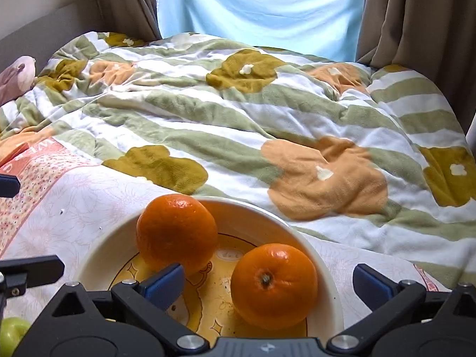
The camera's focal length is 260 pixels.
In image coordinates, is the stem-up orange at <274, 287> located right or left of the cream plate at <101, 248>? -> right
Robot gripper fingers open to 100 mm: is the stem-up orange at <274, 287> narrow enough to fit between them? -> yes
